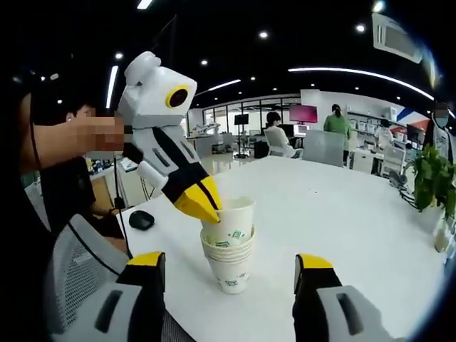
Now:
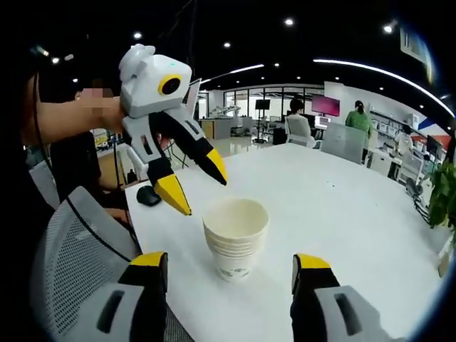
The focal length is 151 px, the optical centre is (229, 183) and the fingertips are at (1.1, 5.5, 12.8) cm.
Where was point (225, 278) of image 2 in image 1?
[224, 287]
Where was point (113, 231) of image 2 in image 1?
[112, 256]
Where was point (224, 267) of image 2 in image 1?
[223, 276]
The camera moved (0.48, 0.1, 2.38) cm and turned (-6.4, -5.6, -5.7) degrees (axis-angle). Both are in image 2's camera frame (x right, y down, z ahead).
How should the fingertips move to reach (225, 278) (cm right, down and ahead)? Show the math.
Match in image 1: (224, 287)
Lens distortion: too large to triangulate
Depth by eye ≈ 19.6 cm
Right of the camera ≈ -0.5 cm
Down from the camera ≈ 14.6 cm
Offset = (right, down, depth) − fingertips = (-0.5, 14.6, 19.6) − (1.1, 5.5, 12.8) = (-1.6, 9.1, 6.8) cm
Between the fingers? no
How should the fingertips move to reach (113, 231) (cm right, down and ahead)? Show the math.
Match in image 1: (112, 256)
Lens distortion: too large to triangulate
Depth by eye ≈ 21.0 cm
Right of the camera ≈ -21.7 cm
Down from the camera ≈ 9.1 cm
Offset = (right, down, depth) − fingertips = (-21.7, 9.1, 21.0) − (1.1, 5.5, 12.8) = (-22.8, 3.6, 8.2) cm
Between the fingers? no
